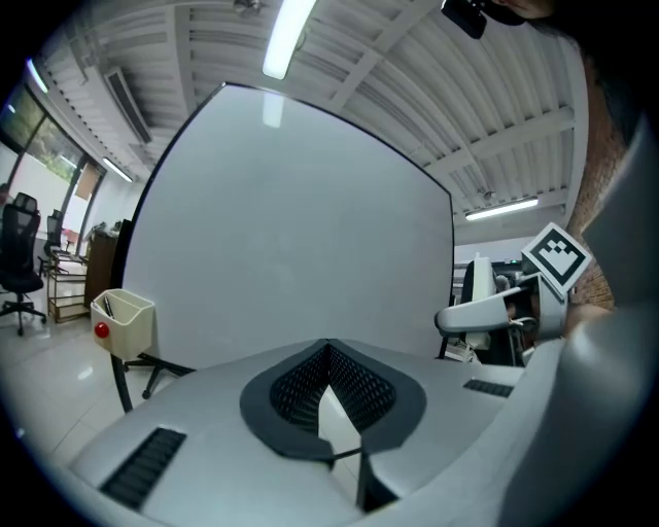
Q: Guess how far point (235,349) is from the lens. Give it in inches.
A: Looks like 11.5 in.
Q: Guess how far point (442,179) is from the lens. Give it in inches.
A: Looks like 76.7 in.
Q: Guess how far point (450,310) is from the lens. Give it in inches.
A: Looks like 5.2 in.
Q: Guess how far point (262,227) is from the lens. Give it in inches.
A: Looks like 13.0 in.
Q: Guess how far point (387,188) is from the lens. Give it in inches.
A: Looks like 19.5 in.
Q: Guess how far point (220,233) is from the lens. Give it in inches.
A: Looks like 11.6 in.
